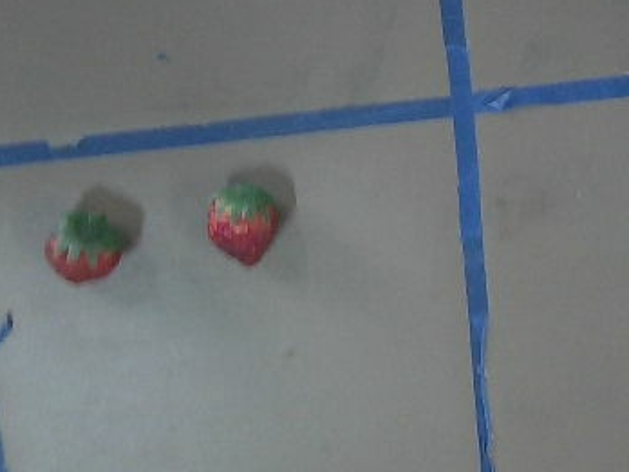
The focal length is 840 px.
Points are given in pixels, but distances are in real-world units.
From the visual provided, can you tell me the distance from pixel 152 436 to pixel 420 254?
16.0 cm

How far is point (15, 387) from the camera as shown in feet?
1.388

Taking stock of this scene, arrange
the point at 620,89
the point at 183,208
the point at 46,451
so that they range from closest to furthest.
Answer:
the point at 620,89 < the point at 183,208 < the point at 46,451

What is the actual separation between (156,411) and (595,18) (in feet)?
0.916

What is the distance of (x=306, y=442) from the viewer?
421 millimetres

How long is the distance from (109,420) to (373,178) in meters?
0.176

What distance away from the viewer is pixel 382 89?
37.9 cm

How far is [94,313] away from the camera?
16.23 inches

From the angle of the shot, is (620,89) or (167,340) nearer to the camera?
(620,89)

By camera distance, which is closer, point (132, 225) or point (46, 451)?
point (132, 225)

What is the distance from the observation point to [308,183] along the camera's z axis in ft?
1.285

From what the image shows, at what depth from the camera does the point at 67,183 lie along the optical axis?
398mm

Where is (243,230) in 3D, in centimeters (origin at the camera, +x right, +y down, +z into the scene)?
(-3.1, -0.2, 36.9)

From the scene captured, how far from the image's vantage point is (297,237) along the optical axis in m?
0.398

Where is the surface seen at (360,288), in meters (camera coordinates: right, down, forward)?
(0.022, 0.025, 0.402)

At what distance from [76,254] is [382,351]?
0.483 feet

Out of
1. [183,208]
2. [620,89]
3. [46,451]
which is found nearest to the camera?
[620,89]

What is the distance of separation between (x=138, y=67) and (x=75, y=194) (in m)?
0.066

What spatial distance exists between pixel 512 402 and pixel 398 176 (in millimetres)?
127

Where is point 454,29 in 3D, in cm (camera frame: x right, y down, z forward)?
(6.3, -9.3, 37.1)

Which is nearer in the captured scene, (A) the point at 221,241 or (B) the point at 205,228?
(A) the point at 221,241

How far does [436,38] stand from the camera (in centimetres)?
37.2

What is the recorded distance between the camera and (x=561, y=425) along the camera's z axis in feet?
1.348
